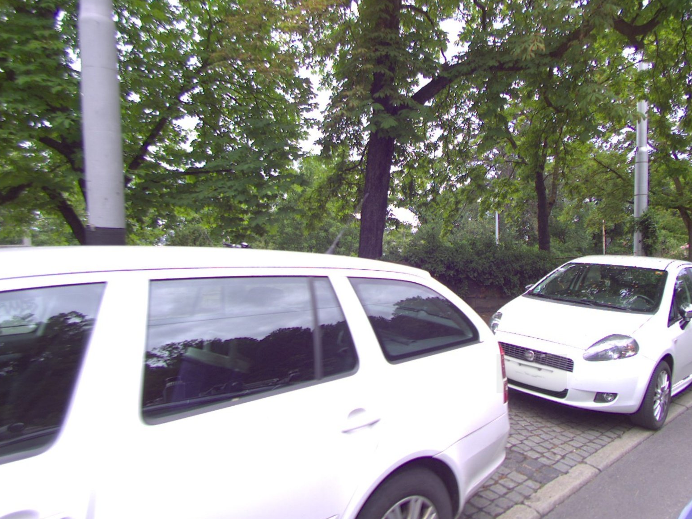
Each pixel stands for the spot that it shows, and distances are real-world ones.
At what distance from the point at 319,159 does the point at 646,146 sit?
431 inches

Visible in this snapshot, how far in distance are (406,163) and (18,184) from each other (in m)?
8.35

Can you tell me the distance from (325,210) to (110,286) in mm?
11649

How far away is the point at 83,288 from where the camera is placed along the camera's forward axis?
1384mm

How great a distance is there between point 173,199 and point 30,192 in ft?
17.2

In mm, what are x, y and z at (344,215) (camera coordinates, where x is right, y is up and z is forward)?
(-20, 1206, 12804)

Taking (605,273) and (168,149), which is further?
(168,149)

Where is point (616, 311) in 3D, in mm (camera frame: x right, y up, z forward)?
(2550, -473, 4065)

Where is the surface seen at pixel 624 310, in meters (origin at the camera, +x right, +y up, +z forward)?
(2.62, -0.46, 4.05)

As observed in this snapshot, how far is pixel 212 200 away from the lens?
906cm

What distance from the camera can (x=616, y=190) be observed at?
62.1 ft

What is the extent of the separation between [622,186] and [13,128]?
775 inches

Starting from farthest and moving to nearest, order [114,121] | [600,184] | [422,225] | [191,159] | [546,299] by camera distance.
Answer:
[422,225], [600,184], [191,159], [546,299], [114,121]

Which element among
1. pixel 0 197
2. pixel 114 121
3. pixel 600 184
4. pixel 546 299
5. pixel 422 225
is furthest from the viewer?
pixel 422 225

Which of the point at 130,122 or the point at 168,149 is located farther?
the point at 168,149

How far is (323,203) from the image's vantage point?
477 inches

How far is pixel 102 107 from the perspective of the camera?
10.6 ft

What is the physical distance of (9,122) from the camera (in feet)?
26.8

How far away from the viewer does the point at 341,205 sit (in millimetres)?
12820

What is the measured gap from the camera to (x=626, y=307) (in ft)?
13.5

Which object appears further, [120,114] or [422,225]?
[422,225]

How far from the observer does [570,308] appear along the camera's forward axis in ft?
14.0

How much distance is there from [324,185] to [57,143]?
5734 mm
